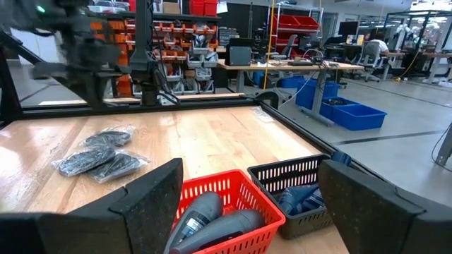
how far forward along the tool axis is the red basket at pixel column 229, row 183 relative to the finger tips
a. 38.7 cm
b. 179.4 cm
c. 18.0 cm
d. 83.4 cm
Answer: c. 18.0 cm
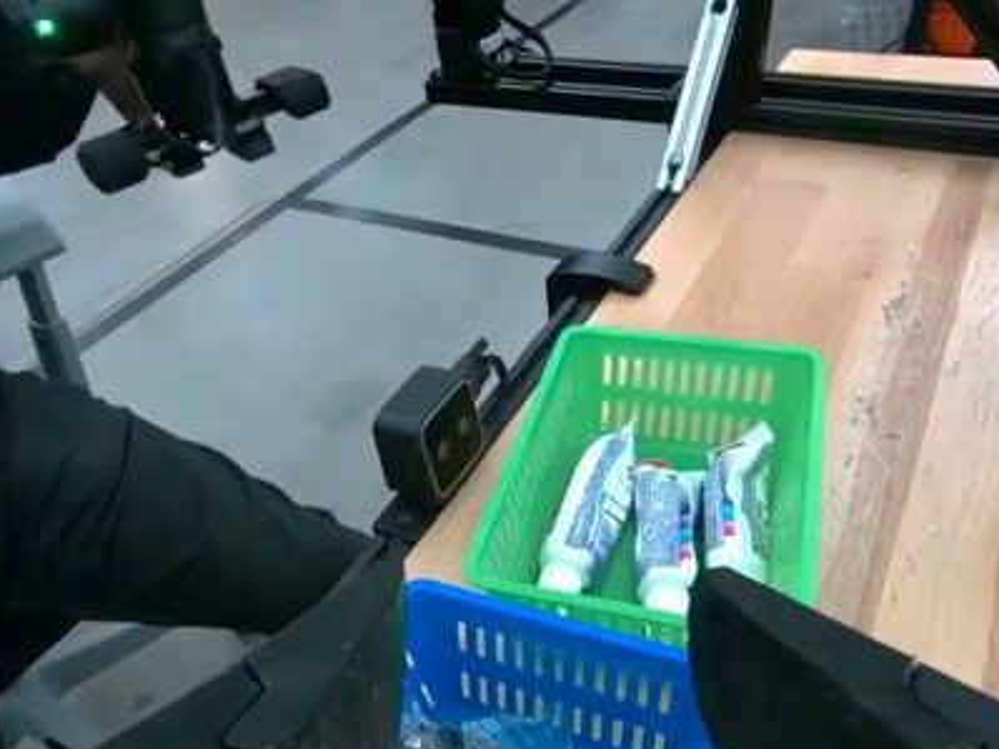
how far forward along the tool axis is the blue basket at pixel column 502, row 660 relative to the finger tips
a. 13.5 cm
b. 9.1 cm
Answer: a. 13.5 cm
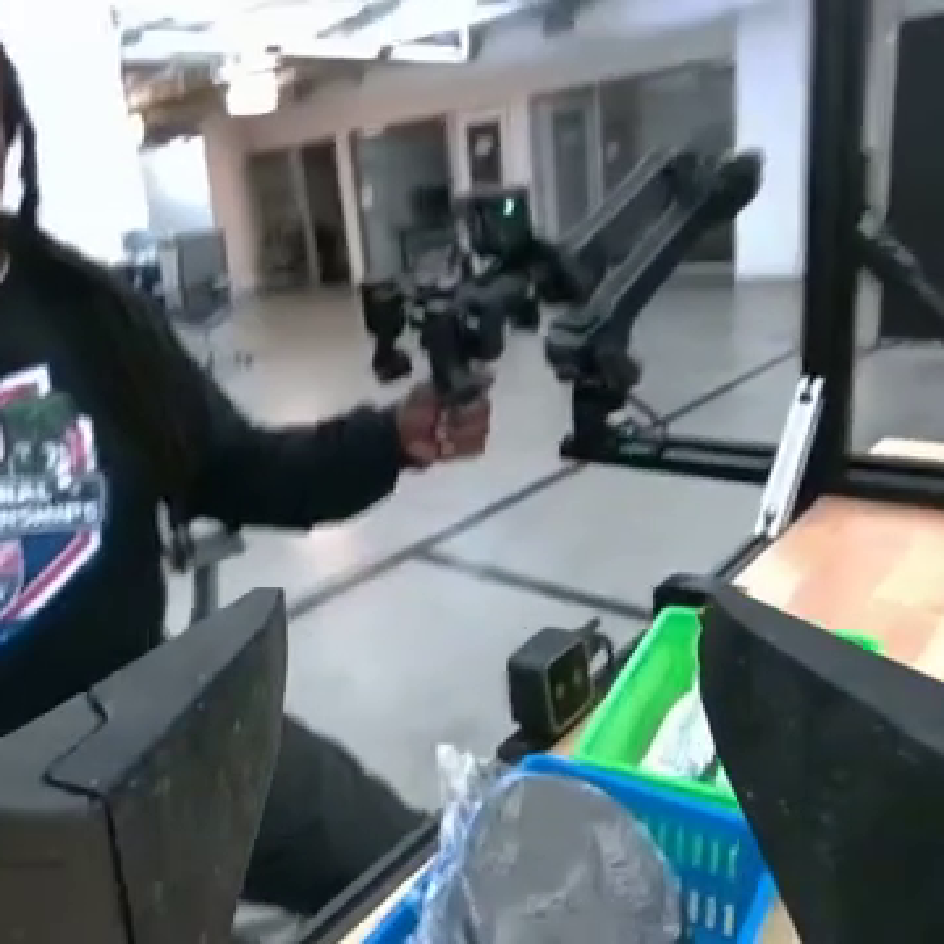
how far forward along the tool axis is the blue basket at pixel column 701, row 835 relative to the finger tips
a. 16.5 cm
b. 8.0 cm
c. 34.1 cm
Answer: a. 16.5 cm
